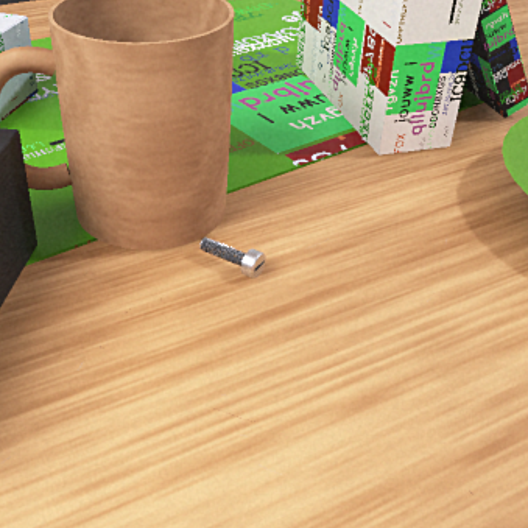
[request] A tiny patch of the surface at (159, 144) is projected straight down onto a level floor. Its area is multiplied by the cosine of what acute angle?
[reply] 89 degrees
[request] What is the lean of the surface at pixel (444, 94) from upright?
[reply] 0 degrees
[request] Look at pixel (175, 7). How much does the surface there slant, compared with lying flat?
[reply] 90 degrees
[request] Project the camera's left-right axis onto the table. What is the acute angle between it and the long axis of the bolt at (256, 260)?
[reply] 31 degrees
